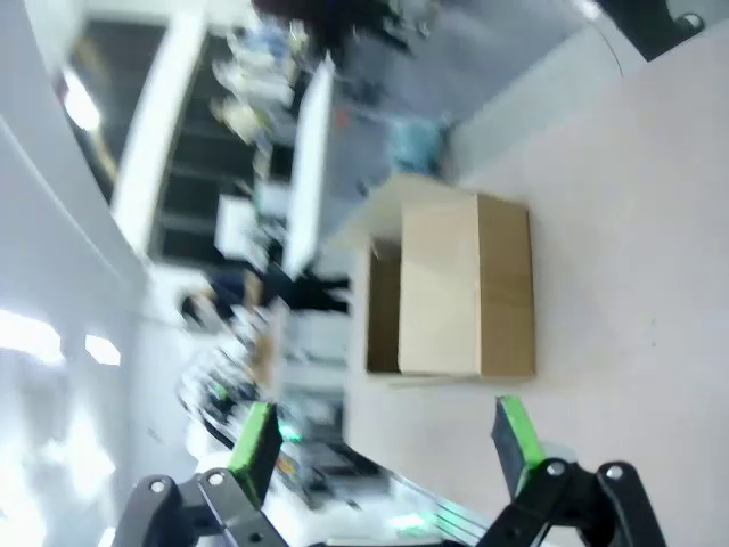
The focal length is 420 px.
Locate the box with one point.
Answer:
(450, 286)

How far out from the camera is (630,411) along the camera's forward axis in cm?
38.9

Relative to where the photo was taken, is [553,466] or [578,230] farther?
[578,230]

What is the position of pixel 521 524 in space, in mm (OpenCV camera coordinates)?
(35, 51, 75)

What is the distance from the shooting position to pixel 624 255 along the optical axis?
42.2 centimetres

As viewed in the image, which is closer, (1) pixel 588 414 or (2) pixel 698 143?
(2) pixel 698 143

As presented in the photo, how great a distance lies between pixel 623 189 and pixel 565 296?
16.7 centimetres

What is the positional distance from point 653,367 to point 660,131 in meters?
0.268

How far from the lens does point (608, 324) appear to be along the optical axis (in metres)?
0.441

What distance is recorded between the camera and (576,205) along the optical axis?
0.509 metres

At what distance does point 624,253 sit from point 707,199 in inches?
5.18

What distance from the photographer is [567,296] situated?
0.518 meters

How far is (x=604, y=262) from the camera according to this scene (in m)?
0.456

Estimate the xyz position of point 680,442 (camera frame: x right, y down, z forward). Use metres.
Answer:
(0.332, 0.161, 0.312)

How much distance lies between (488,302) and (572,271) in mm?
127

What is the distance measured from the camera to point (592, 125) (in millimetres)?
475

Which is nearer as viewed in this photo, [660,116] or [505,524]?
[505,524]

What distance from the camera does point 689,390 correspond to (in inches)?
12.39
